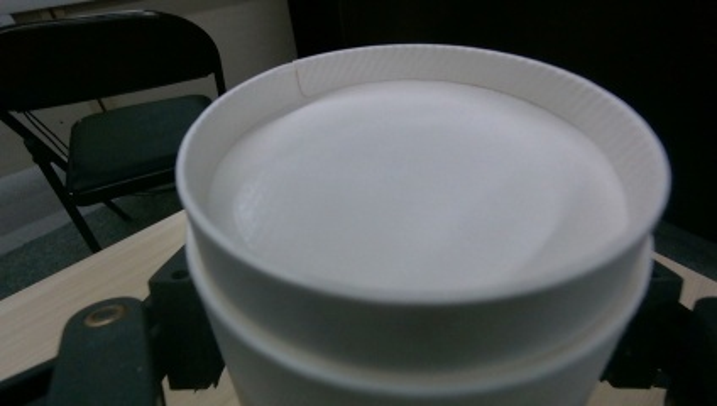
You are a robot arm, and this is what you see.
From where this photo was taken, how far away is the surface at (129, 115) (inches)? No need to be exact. 42in
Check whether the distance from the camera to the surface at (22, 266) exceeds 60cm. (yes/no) Yes
